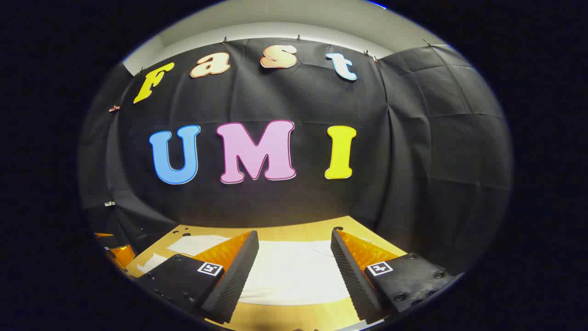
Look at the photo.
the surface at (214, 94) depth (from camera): 55.7 centimeters.
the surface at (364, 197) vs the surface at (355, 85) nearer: The surface at (355, 85).
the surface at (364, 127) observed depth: 76.4 centimeters.
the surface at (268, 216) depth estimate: 75.4 centimeters.
